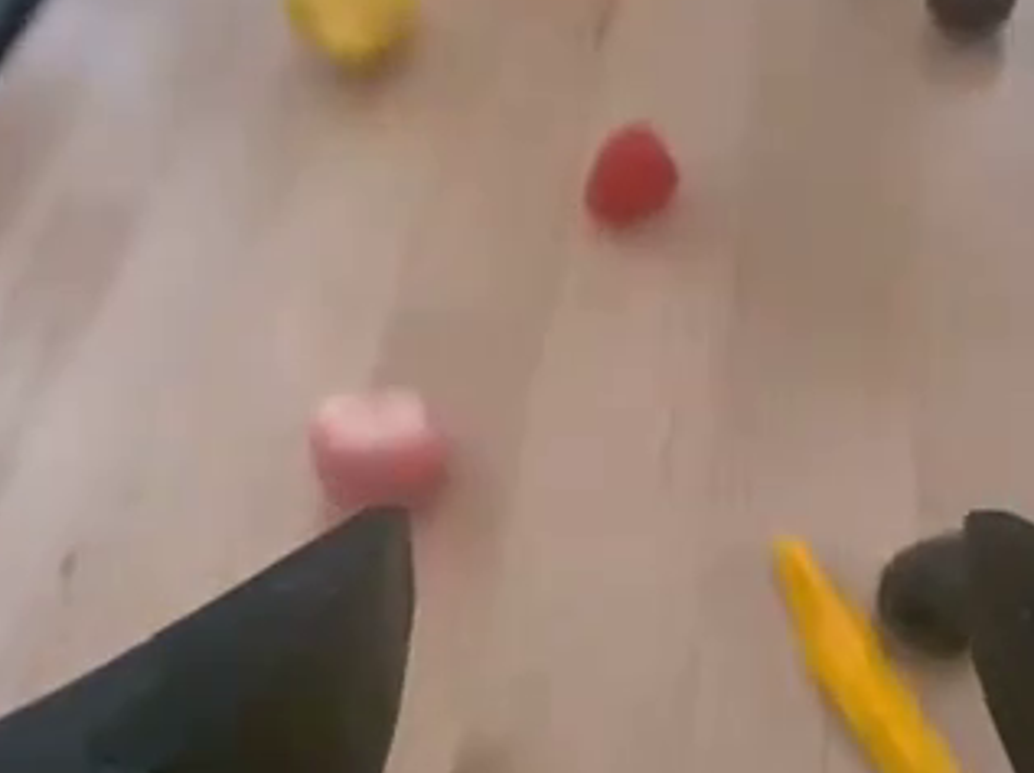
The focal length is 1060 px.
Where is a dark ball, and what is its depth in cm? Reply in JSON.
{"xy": [924, 588], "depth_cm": 21.2}
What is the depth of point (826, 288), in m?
0.279
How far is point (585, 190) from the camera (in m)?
0.296
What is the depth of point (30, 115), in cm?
37.1
